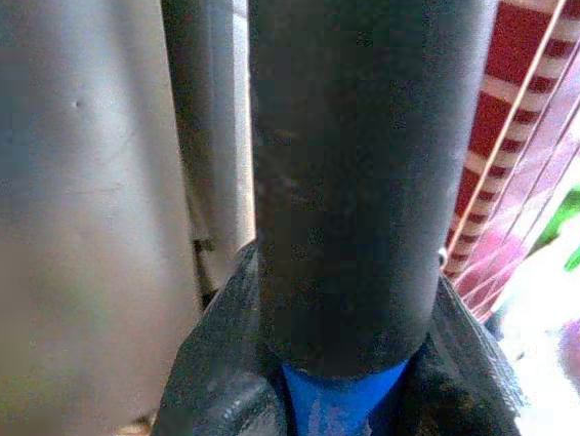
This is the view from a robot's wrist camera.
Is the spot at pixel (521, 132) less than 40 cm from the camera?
Yes.
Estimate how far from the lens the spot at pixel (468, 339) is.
Roughly 6.2 cm from the viewpoint.
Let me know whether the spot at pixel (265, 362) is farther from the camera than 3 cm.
Yes.
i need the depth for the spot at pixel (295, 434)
6.8 cm.
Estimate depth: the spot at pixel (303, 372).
Approximately 6.0 cm.
